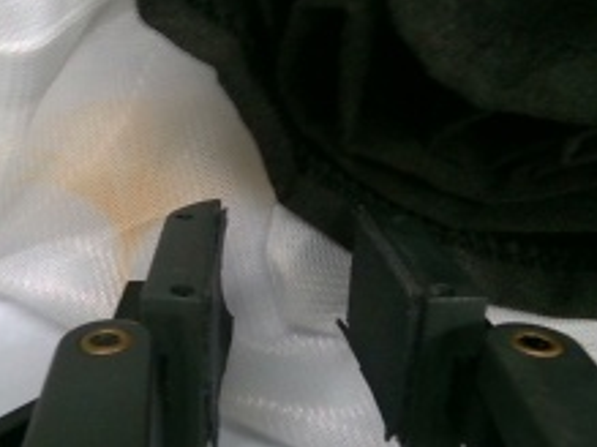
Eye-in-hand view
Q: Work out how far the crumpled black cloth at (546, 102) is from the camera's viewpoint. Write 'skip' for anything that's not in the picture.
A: 76mm
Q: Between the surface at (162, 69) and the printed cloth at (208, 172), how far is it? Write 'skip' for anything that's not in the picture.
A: skip
